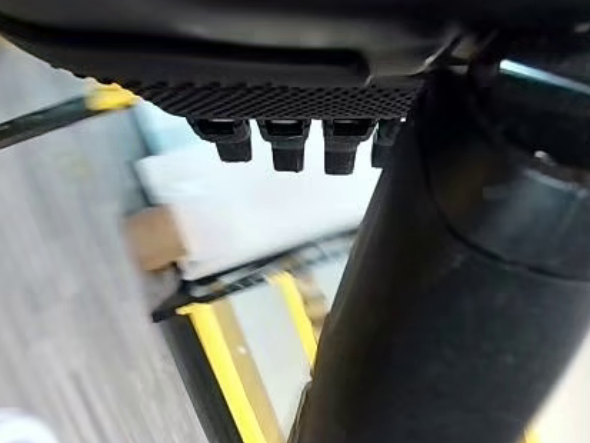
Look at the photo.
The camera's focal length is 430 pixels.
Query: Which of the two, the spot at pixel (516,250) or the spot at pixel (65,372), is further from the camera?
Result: the spot at pixel (65,372)
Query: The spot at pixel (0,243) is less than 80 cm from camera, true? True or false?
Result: false
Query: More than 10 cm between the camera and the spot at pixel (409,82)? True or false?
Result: false
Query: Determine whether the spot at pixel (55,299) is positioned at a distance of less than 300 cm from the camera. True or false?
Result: true
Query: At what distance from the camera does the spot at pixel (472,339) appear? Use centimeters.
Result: 7.0 cm
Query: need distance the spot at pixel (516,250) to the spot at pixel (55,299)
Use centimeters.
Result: 125.5 cm
